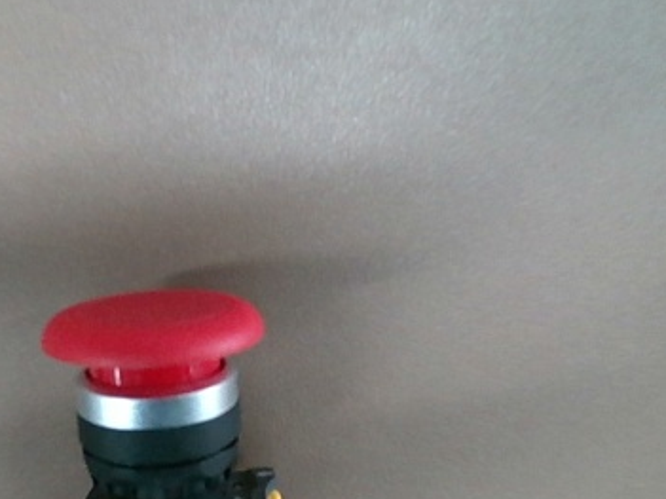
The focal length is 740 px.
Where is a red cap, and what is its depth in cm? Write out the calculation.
Location: (158, 342)
Edge pixels: (42, 343), (257, 343)
Size in the image = 257 - 42 = 215 px
Actual size ≈ 3.7 cm
Distance from the camera = focal length * actual size / size in the image = 740 * 3.7 / 215 = 12.7 cm
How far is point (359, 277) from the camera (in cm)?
15.8
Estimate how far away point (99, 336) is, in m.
0.123
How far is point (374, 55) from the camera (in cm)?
14.9
